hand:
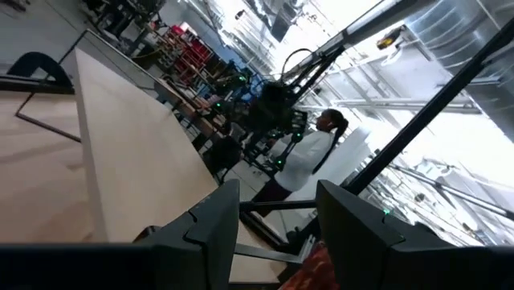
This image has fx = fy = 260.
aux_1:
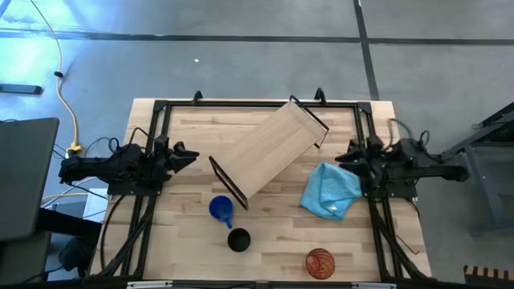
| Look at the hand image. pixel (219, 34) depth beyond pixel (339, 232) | 15.2 feet |
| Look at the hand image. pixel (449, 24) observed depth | 7.2 feet |
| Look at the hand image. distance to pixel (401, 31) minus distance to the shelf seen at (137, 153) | 9.0 feet |
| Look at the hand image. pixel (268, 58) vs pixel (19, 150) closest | pixel (19, 150) |
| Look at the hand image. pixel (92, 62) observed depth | 1.3 feet |
